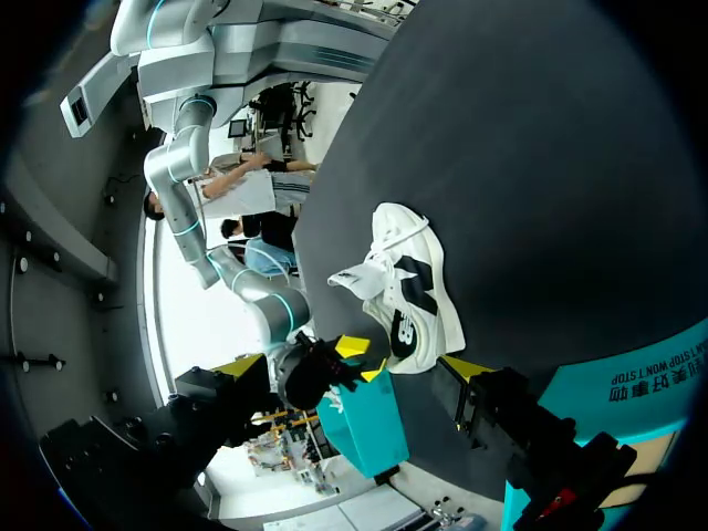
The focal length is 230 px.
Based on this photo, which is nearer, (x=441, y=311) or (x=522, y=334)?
(x=522, y=334)

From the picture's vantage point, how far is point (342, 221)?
25.85 inches

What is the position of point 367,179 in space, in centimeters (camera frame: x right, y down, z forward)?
(3.7, -20.9, 50.7)

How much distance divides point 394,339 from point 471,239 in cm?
19.0

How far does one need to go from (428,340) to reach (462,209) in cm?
19.4

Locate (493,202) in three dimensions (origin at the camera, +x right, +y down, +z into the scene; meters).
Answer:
(0.184, -0.088, 0.254)

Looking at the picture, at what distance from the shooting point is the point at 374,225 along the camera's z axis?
408 millimetres

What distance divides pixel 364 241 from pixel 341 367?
1.057 feet

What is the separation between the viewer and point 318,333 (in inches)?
41.30

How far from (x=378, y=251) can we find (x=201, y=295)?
3.290m

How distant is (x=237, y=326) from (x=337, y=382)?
10.008 ft

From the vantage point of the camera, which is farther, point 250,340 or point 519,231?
point 250,340

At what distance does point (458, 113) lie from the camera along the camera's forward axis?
26.1 centimetres

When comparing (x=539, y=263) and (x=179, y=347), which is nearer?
(x=539, y=263)

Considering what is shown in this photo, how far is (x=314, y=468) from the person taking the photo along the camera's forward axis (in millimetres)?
2379

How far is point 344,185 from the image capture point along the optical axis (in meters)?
0.612

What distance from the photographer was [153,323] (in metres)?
2.316

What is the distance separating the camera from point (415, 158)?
1.197ft

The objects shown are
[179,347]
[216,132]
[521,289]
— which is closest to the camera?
[521,289]

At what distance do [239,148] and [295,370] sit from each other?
14.659ft

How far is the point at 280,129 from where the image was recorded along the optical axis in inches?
144.68

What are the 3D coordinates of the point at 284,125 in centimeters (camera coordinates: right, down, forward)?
(-105.6, -230.0, 307.2)

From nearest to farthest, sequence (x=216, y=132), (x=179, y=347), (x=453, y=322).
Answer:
(x=453, y=322) < (x=179, y=347) < (x=216, y=132)
